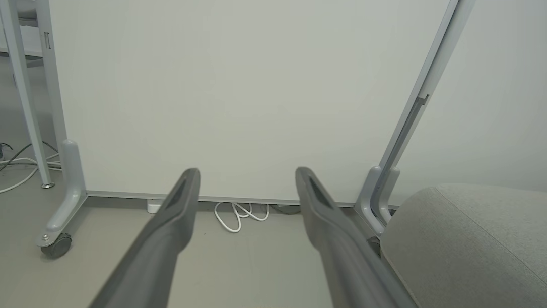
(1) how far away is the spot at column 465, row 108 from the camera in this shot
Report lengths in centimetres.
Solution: 81.6
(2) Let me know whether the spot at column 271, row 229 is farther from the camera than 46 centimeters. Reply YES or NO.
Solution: YES
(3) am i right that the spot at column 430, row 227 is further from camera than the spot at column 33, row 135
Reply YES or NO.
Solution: NO
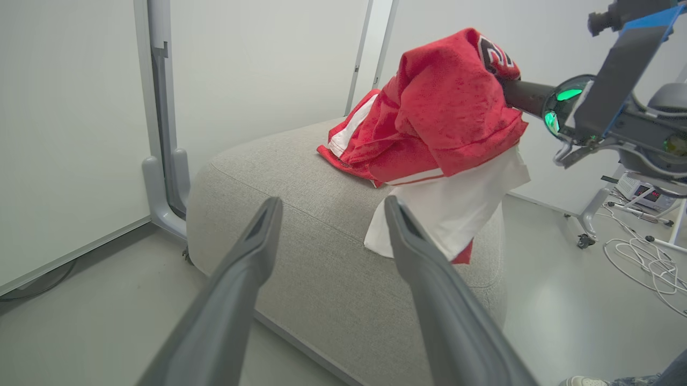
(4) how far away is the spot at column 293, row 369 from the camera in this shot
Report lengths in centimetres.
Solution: 49.6
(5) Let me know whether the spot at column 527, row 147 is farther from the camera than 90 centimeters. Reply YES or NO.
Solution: YES
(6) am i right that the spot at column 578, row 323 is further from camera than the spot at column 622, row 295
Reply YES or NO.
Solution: NO
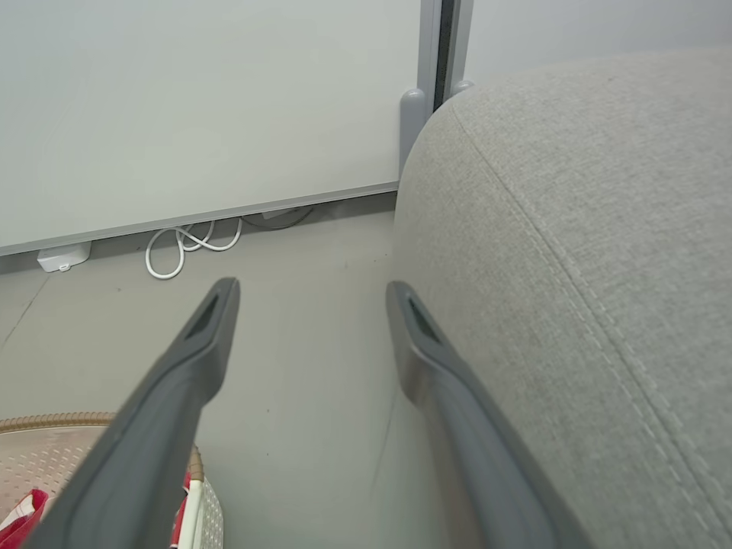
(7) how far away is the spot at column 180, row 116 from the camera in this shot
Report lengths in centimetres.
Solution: 53.1
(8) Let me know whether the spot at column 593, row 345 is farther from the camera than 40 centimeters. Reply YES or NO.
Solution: NO
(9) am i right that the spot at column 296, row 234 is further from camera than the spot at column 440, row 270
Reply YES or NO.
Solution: YES
